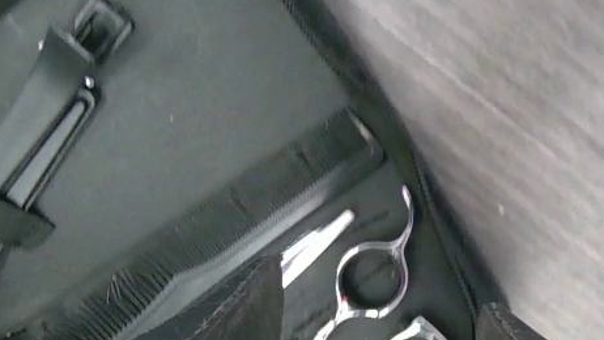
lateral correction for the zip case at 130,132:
Left
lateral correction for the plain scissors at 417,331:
Right
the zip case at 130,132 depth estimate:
201 mm
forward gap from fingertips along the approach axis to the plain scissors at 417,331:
24 mm
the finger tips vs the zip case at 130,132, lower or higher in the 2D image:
Lower
